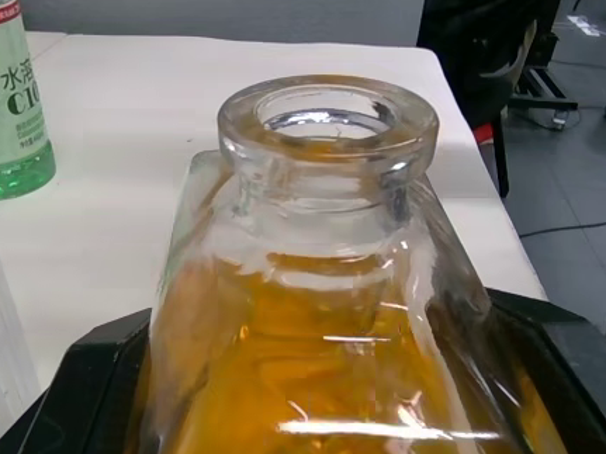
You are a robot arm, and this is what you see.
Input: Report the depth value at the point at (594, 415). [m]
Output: It's 0.063 m away.
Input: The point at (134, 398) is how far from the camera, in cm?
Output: 6.8 cm, roughly.
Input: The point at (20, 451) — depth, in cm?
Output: Roughly 5.9 cm from the viewpoint.
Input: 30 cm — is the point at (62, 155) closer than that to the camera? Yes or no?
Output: No.
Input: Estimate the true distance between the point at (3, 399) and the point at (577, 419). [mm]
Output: ~137 mm
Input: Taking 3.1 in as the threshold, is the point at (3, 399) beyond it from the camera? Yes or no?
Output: Yes.
